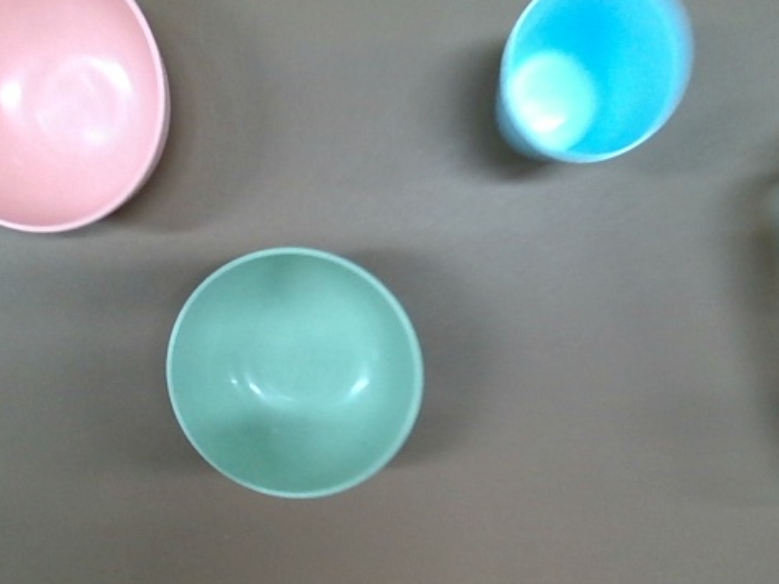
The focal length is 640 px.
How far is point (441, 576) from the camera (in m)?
0.421
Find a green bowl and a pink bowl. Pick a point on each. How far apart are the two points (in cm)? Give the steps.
Green bowl: pixel (292, 369), depth ~ 38.6 cm
Pink bowl: pixel (23, 104), depth ~ 35.5 cm
Offset in the image plane ~ 21.1 cm
Depth offset = 38.6 - 35.5 = 3.1 cm
Straight-line distance = sqrt(offset in the image plane**2 + depth offset**2) = sqrt(21.1**2 + 3.1**2) = 21.3 cm
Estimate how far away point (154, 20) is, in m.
0.353
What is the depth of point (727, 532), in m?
0.407
